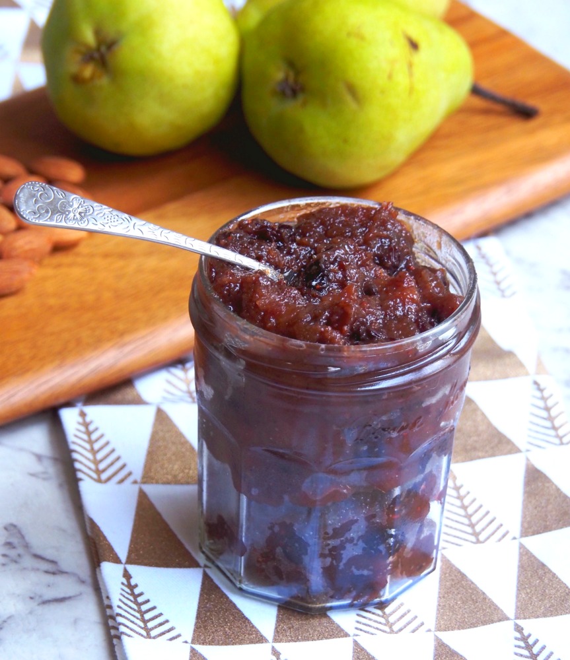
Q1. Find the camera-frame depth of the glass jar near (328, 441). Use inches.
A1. About 14 inches from the camera.

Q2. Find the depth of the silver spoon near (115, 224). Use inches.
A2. About 15 inches from the camera.

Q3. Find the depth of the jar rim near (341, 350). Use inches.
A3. About 13 inches from the camera.

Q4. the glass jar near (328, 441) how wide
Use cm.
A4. Maybe 7 centimetres.

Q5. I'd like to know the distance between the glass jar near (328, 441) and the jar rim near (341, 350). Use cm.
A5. Estimated: 3 centimetres.

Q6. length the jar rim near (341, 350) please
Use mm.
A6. Looks like 72 millimetres.

